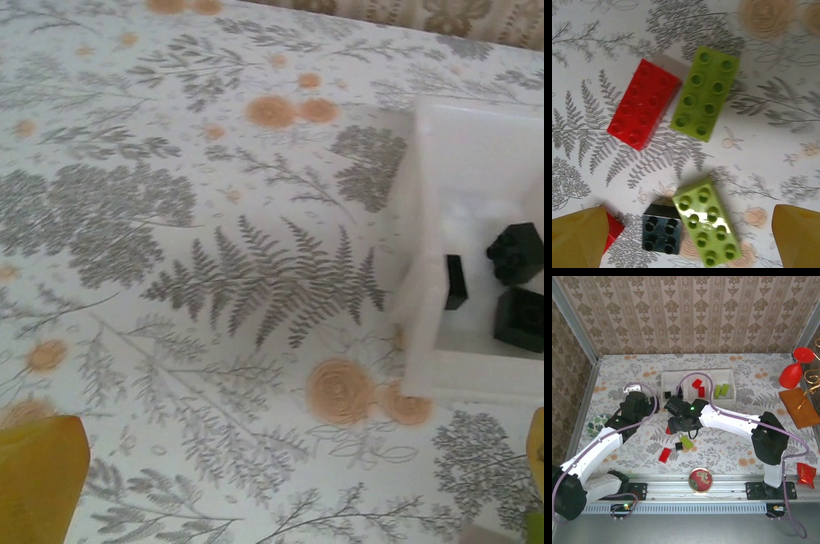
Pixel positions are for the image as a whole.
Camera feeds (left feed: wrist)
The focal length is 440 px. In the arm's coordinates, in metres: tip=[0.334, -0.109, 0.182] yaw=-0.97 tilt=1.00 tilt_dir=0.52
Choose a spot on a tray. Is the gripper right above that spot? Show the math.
Tray: at (418, 204)
Spot straight below the gripper: (268, 496)
Offset right in the picture ≈ 0.081 m
Offset up in the picture ≈ 0.150 m
Picture right, in the arm's axes = (cos(yaw), sin(yaw)) = (cos(-0.97), sin(-0.97)) = (0.565, -0.825)
Picture up, in the arm's axes = (-sin(yaw), cos(yaw)) = (0.825, 0.565)
Move = offset right × picture right + offset up × picture up = 0.081 × (0.565, -0.825) + 0.150 × (0.825, 0.565) = (0.170, 0.018) m
Target = tip + move = (0.334, -0.109) + (0.170, 0.018) = (0.504, -0.091) m
Distance to move = √(0.170² + 0.018²) = 0.171 m
Lined up (within 0.02 m)? 0.171 ≥ 0.02, so no
